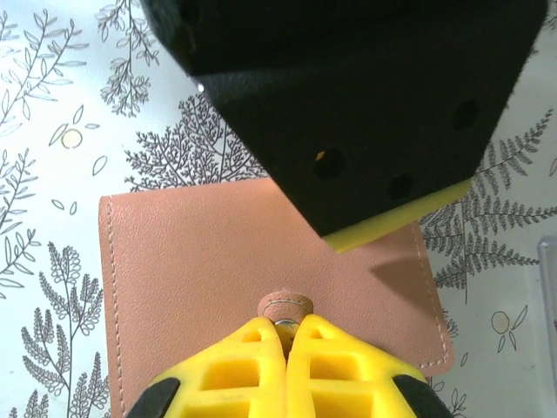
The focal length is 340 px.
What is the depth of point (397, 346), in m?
0.107
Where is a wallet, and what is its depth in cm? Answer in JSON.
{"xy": [192, 256], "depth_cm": 10.5}
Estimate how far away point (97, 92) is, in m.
0.129
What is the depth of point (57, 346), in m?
0.116
